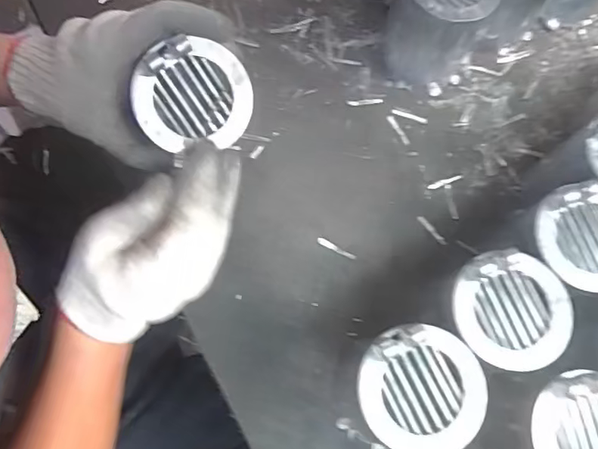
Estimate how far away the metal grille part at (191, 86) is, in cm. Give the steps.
Edges: (128, 94), (254, 94)
Physical size ≈ 9.2 cm
Size in pixels = 254 - 128 = 126 px
Focal length ≈ 530 px
Depth = focal length · physical size / size in pixels = 530 · 9.2 / 126 = 38.7 cm
